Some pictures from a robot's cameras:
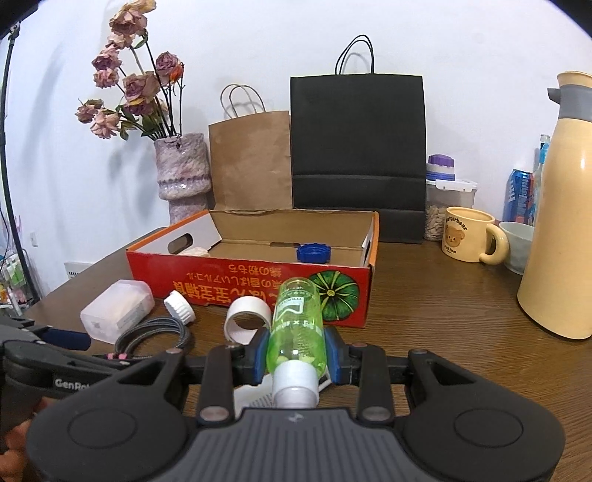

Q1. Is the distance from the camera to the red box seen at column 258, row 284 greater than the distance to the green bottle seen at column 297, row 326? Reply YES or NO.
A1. YES.

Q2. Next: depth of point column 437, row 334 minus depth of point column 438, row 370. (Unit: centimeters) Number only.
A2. 17.6

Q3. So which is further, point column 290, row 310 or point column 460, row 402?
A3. point column 290, row 310

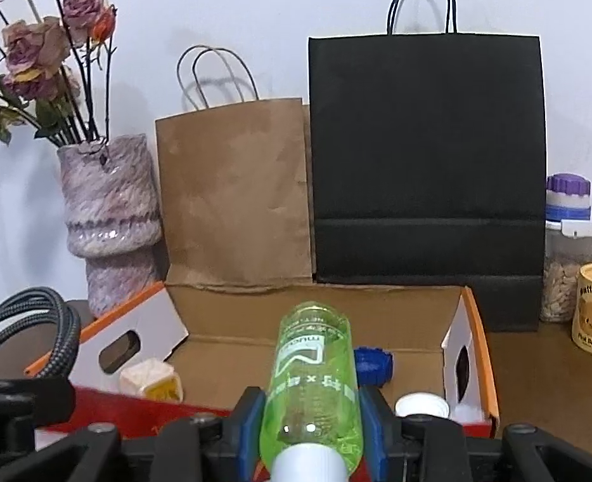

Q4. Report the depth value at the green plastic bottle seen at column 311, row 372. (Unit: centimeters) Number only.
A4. 13.3

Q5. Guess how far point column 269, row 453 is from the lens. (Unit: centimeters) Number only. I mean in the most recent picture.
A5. 11.2

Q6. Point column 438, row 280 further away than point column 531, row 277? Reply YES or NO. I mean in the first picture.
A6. YES.

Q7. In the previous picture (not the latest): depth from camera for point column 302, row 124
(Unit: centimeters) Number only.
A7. 46.3

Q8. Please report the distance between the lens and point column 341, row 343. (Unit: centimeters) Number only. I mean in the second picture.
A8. 15.6

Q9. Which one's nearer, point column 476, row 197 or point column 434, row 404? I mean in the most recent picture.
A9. point column 434, row 404

